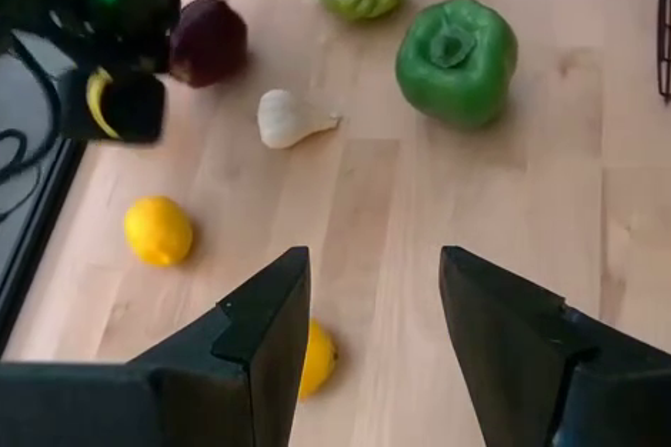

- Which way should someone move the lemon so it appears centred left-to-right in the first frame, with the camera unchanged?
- Right.
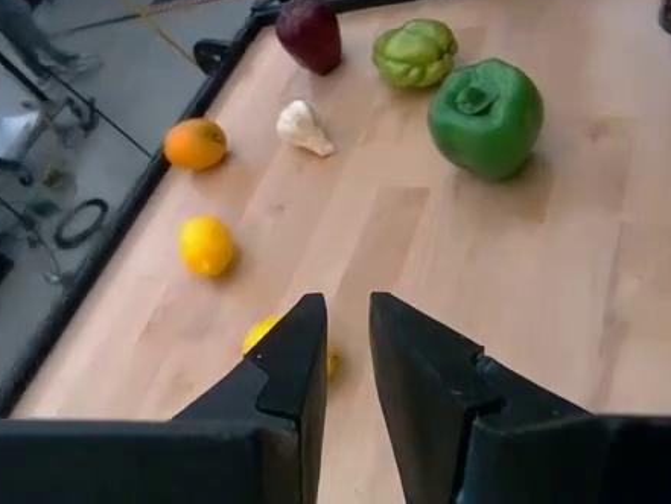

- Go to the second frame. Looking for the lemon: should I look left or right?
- Left.
